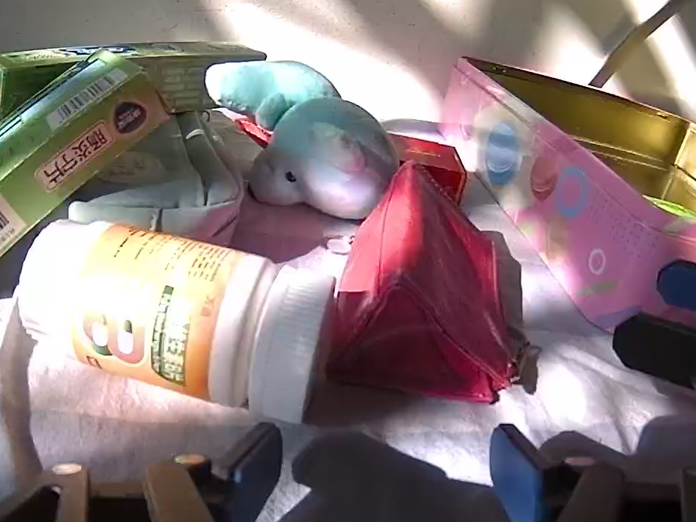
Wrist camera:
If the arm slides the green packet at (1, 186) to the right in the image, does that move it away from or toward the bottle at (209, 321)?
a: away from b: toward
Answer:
b
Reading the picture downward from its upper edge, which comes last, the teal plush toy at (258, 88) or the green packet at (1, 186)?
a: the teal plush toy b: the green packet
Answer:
b
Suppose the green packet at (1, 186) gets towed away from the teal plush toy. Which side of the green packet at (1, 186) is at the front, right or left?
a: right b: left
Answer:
b
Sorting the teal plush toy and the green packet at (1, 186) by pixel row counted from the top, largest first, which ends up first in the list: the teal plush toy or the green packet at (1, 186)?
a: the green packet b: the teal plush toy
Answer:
a
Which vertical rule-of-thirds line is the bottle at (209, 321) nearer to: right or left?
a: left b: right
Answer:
a
